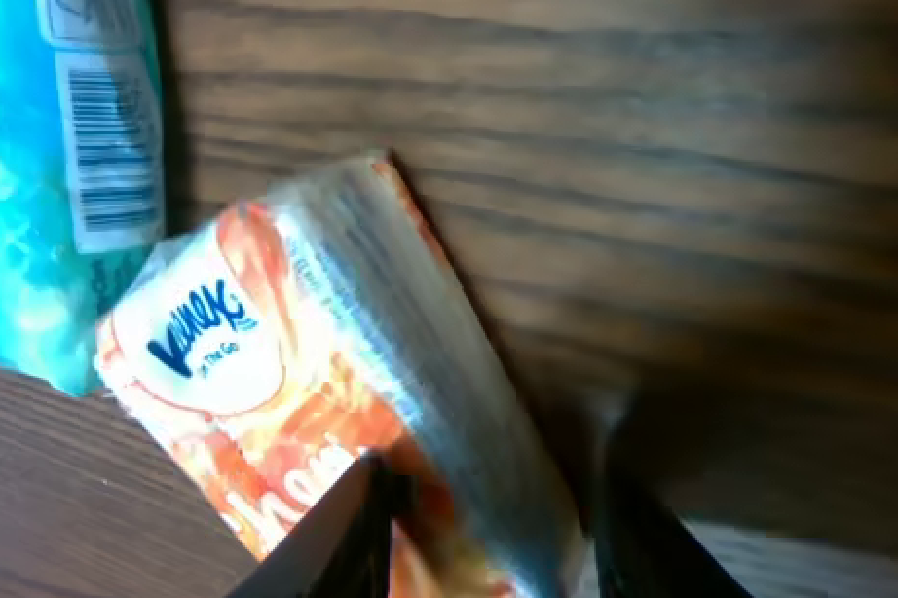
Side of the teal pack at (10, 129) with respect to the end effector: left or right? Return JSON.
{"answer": "left"}
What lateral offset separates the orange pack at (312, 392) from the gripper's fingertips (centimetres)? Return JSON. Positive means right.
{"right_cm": -2.9}
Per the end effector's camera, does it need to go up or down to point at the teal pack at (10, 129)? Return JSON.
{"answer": "up"}
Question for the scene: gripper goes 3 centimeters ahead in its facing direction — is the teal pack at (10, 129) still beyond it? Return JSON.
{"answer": false}
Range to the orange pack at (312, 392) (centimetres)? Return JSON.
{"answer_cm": 9.2}
